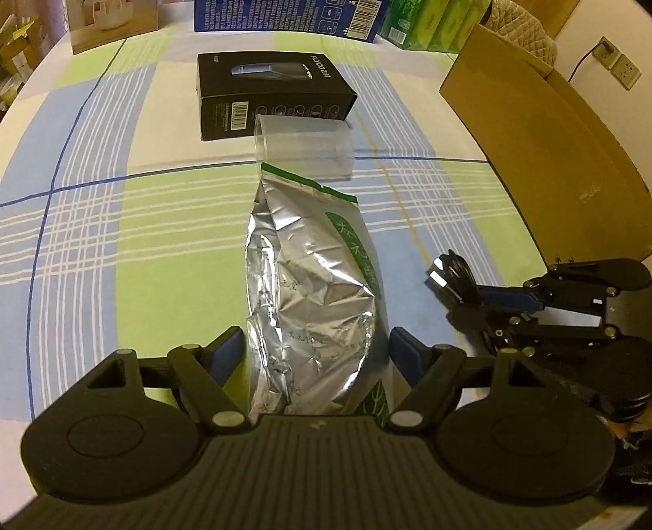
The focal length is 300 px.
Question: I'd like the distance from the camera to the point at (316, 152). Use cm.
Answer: 22.2 centimeters

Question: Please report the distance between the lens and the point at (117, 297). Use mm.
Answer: 155 millimeters

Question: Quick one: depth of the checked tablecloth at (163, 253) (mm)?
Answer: 176 millimeters

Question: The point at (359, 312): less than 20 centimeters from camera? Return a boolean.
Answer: true

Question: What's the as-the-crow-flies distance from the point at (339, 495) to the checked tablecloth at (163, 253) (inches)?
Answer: 6.9 inches

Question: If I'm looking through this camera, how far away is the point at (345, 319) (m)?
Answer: 0.125 meters

